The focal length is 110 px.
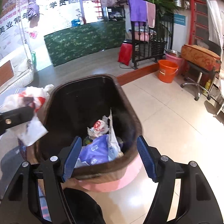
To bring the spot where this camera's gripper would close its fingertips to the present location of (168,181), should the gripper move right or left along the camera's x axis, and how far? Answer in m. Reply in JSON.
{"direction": "right", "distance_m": 0.037}

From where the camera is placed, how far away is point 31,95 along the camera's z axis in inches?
4.47

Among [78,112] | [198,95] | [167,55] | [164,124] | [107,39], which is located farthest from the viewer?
[107,39]

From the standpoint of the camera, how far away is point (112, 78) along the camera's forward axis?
0.313 meters

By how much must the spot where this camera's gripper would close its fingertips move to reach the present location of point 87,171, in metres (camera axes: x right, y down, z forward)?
(-0.035, 0.052, 0.006)

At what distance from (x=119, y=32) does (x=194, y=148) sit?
2.762 m

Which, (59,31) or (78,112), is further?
(59,31)

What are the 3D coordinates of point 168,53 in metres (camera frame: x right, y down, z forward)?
(0.922, -0.954, 1.366)

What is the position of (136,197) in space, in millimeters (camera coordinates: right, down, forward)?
(150, 525, 485)

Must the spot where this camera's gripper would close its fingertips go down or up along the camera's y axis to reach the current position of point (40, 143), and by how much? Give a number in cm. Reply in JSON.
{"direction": "down", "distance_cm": 2.8}

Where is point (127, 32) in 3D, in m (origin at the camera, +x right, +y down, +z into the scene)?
(0.401, -2.051, 2.173)

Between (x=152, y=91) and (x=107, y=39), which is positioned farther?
(x=107, y=39)

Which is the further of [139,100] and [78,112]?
[139,100]

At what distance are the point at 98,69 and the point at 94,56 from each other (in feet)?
2.318

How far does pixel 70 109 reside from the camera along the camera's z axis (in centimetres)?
37.9

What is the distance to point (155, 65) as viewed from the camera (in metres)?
1.496

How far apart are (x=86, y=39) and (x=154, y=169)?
2469 millimetres

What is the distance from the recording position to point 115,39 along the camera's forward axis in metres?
2.177

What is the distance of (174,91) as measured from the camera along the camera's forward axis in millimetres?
1194

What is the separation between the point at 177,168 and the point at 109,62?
1.753 meters

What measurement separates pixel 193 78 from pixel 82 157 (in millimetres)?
1799

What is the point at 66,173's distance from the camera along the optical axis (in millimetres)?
65

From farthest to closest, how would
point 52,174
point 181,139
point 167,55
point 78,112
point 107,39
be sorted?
point 107,39 > point 167,55 > point 181,139 > point 78,112 > point 52,174

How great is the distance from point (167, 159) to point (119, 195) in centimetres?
64.5

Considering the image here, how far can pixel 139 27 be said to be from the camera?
0.960m

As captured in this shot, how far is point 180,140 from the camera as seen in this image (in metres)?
0.747

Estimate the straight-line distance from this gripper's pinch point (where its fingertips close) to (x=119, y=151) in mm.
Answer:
216
